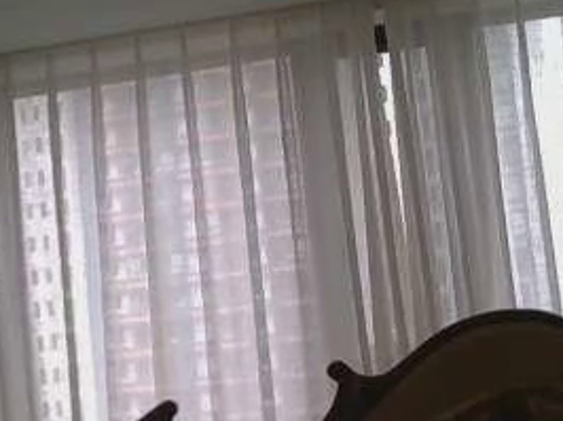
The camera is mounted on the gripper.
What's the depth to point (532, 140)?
312.5 cm
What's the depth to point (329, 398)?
305.1 cm
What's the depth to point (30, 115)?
337.7 cm
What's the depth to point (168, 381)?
313.2 cm
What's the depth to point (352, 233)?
314.2 cm
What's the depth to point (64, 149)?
333.4 cm
